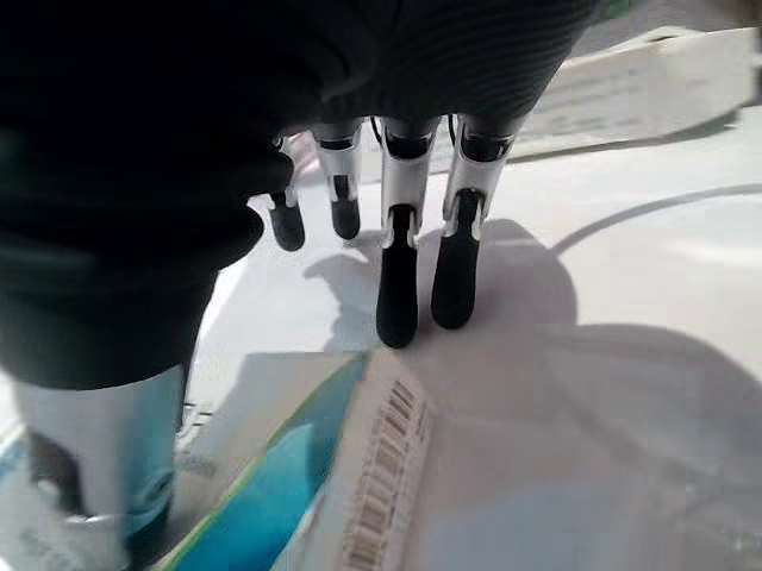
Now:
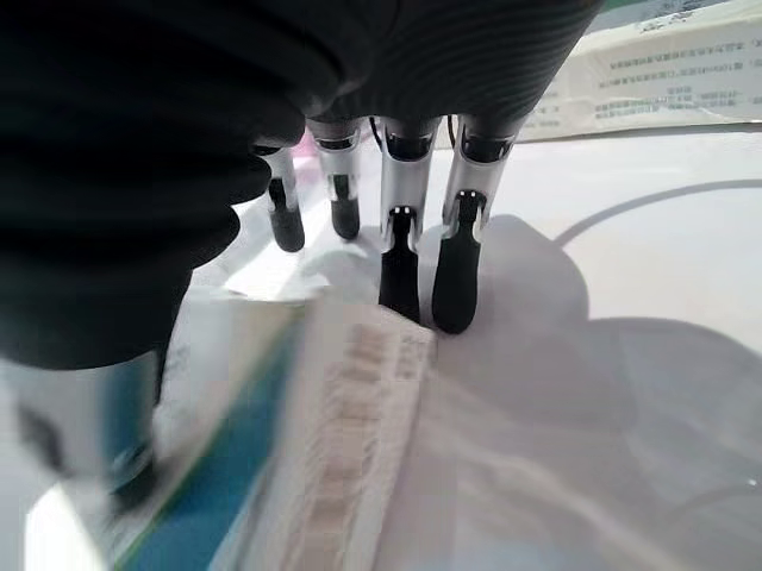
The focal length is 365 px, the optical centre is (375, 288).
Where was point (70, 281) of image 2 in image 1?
on the gripper
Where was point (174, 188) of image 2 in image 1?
on the gripper
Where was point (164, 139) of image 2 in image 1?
on the gripper
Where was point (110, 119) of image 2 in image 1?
on the gripper
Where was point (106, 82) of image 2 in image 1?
on the gripper
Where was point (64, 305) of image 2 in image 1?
on the gripper
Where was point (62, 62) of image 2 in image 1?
on the gripper
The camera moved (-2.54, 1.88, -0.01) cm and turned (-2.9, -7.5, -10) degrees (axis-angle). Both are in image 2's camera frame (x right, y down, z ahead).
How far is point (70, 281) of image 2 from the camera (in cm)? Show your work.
Match in image 1: it moves with the camera, so can't triangulate
Depth ≈ 5.1 cm
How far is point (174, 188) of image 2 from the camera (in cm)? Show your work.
Match in image 1: it moves with the camera, so can't triangulate
Depth ≈ 5.1 cm
